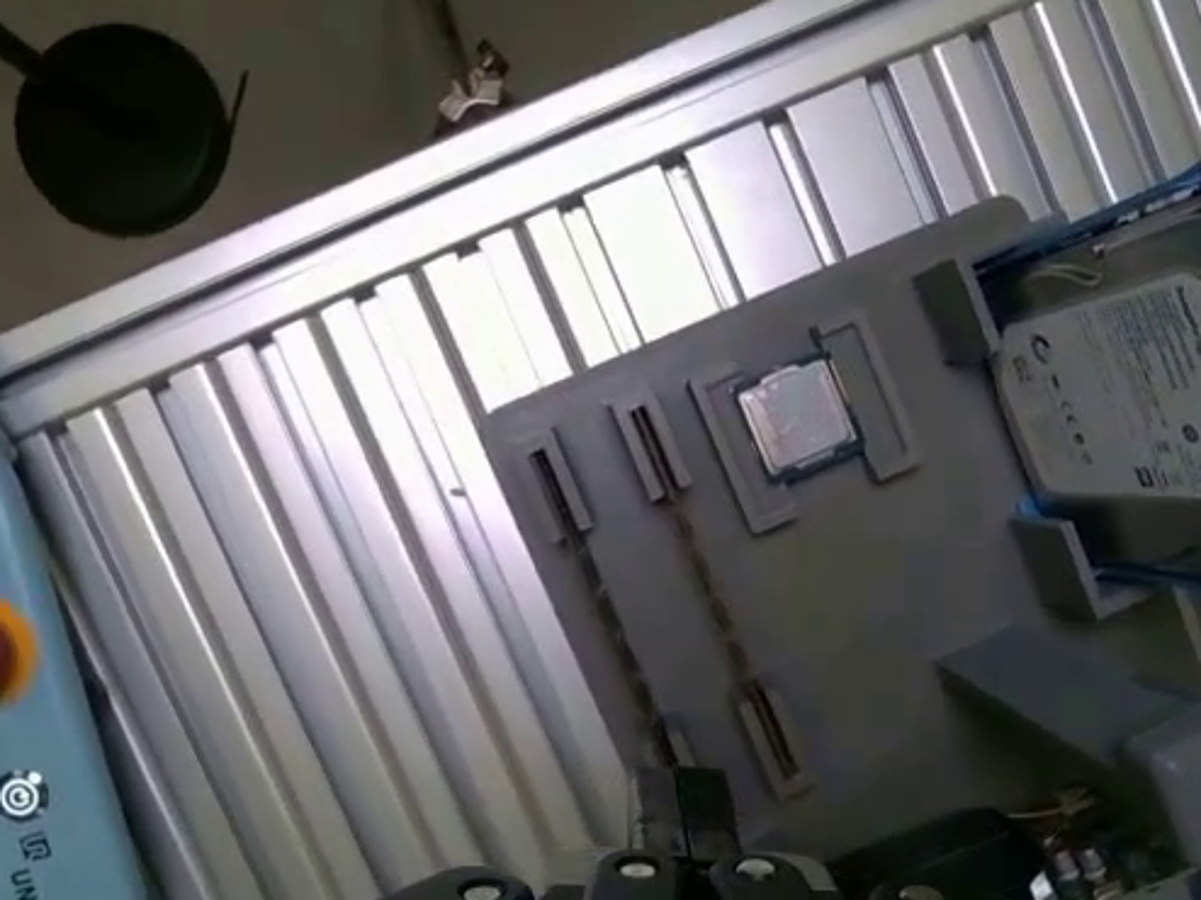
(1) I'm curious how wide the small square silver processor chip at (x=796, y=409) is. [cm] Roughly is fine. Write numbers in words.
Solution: Three centimetres
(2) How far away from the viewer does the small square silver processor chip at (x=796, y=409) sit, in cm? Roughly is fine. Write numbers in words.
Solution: Thirty-three centimetres
